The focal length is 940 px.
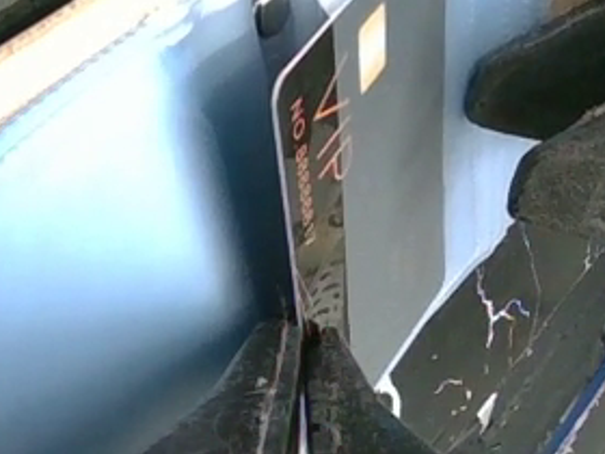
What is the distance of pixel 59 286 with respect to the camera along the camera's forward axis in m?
0.10

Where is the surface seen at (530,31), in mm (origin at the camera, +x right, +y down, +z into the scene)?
(43, -37, 176)

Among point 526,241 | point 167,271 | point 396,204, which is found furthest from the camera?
point 526,241

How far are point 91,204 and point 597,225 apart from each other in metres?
0.08

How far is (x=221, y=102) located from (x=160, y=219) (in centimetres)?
1.7

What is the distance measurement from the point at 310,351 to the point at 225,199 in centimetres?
2.4

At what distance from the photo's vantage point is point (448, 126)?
171 millimetres

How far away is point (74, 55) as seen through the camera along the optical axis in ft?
0.35

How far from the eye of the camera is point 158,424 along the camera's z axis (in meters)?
0.13

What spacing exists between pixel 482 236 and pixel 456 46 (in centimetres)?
5.5

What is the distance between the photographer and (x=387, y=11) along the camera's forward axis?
136 mm

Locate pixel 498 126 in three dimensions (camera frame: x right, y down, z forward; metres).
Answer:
(0.038, -0.019, 0.180)

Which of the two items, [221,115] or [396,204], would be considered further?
[396,204]

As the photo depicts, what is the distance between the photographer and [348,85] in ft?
0.44

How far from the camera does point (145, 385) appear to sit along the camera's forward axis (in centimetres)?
12.2

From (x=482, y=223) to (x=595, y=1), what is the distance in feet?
0.17

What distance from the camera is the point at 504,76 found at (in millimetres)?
174

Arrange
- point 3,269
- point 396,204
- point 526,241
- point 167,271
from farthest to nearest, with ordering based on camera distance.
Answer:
point 526,241 → point 396,204 → point 167,271 → point 3,269

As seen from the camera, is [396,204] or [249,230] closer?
[249,230]

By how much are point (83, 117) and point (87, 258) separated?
0.054 ft

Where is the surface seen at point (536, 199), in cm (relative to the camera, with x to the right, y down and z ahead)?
(3.7, -0.4, 14.6)

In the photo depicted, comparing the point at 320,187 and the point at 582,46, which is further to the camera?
the point at 582,46

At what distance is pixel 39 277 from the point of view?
103 mm
